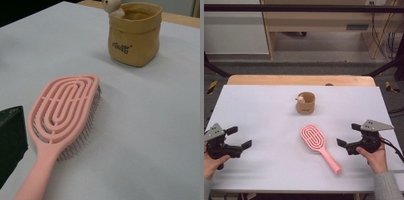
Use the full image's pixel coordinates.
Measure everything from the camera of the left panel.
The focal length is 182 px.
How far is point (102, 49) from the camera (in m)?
0.354
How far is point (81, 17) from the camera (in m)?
0.498
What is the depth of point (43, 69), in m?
0.333
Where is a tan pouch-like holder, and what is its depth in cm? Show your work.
Position in the image: (134, 33)
Edges: (109, 32), (158, 36)
Span in the image = √((158 − 109)² + (36 − 32)²) = 49 px
Actual span ≈ 7.5 cm
Distance = focal length × actual span ÷ span in the image = 182 × 7.5 ÷ 49 = 27.9 cm
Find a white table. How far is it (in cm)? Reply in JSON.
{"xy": [171, 125], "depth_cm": 20.5}
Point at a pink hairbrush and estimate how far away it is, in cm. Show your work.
Position in the image: (60, 121)
Edges: (28, 129), (80, 145)
Span in the image = √((80 − 28)² + (145 − 129)²) = 54 px
Actual span ≈ 5.8 cm
Distance = focal length × actual span ÷ span in the image = 182 × 5.8 ÷ 54 = 19.5 cm
